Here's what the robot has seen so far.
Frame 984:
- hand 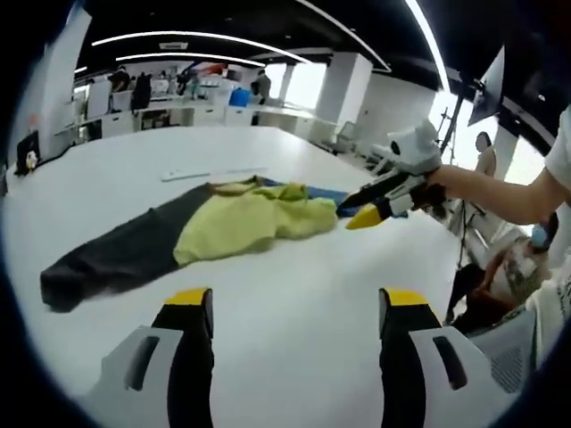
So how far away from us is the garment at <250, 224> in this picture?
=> 29.6 centimeters
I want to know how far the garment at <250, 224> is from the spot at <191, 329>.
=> 23.8 centimeters
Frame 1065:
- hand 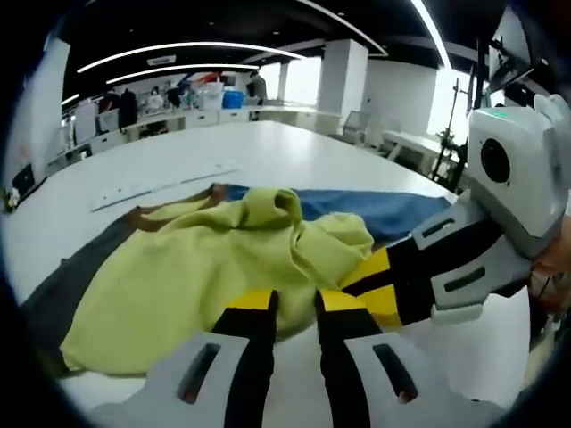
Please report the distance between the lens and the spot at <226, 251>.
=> 13.8 centimeters
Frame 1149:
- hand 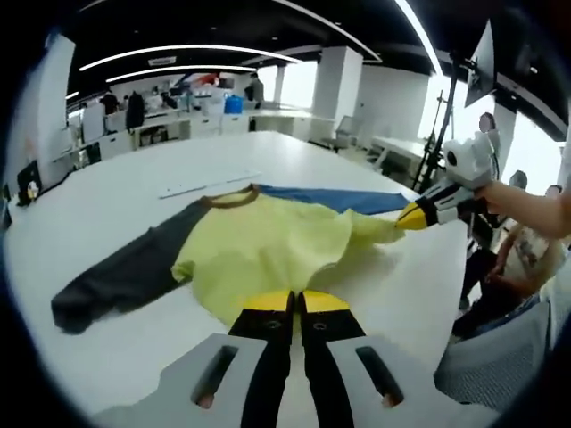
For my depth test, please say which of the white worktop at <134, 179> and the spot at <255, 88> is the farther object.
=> The spot at <255, 88>
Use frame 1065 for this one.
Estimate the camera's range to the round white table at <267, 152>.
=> 43.7 centimeters
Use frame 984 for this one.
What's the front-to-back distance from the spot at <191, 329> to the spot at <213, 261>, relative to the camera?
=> 17.4 centimeters
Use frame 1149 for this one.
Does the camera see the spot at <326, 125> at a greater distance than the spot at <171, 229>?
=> Yes
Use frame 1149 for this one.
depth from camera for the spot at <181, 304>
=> 18.6 centimeters
